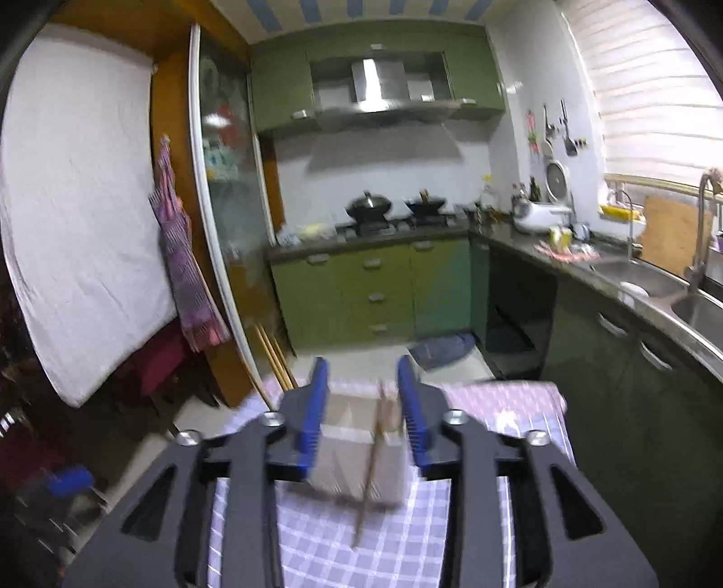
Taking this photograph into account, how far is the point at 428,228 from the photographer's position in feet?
5.628

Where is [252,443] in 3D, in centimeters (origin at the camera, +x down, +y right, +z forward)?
(4.0, -2.9, 6.5)

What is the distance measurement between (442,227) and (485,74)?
1243 mm

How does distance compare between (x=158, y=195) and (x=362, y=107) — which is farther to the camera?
(x=362, y=107)

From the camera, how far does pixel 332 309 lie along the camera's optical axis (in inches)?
72.39

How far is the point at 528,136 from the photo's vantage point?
141.2 cm

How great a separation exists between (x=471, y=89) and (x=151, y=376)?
2.580 m

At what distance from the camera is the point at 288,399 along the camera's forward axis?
0.092 metres

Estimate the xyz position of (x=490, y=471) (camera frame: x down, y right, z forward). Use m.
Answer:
(0.042, 0.032, 0.053)

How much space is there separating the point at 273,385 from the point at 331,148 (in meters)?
1.916

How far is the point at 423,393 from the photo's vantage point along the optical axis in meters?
0.090

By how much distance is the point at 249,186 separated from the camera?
154.2 centimetres

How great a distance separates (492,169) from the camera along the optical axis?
75.28 inches

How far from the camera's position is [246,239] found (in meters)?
1.482

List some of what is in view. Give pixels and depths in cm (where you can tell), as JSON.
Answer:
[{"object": "chopstick", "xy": [373, 457], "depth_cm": 24.0}, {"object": "blurred holder", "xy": [344, 457], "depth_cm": 25.4}, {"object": "sink", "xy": [633, 272]}]

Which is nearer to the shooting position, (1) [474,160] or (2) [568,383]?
(2) [568,383]

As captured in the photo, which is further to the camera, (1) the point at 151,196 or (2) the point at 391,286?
(2) the point at 391,286

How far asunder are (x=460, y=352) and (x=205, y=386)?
1671mm
